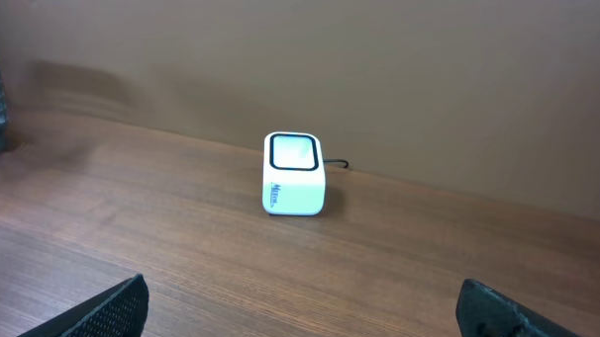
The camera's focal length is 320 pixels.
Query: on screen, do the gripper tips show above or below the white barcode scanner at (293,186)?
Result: below
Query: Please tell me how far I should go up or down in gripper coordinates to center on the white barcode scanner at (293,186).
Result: 5.0in down
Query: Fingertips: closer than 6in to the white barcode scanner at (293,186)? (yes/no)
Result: no
